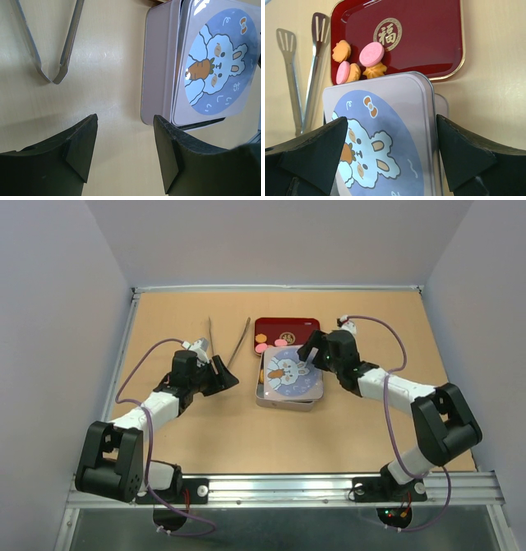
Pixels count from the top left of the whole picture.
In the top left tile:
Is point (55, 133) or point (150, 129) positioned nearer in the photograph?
point (55, 133)

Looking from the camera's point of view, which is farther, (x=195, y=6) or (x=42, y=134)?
(x=195, y=6)

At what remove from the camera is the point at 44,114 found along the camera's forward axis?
16.8 cm

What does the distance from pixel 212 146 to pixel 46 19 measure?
18.1cm

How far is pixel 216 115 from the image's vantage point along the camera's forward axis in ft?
0.883

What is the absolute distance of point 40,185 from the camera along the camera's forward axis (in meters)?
0.061

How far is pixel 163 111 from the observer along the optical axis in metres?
0.216

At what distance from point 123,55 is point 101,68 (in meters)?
0.038

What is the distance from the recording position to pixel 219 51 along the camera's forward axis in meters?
0.232

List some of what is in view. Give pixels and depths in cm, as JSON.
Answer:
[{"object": "silver tin", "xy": [157, 61], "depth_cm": 21.6}]

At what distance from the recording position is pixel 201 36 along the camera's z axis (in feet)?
0.686

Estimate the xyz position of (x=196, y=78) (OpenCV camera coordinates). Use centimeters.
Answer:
(9.0, -3.0, 22.1)

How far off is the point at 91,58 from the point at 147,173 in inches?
8.35

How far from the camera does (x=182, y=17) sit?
194mm

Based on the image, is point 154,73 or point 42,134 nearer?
point 42,134

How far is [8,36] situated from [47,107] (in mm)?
74

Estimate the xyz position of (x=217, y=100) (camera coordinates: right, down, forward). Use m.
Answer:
(0.140, 0.000, 0.260)

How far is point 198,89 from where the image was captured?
22.9cm
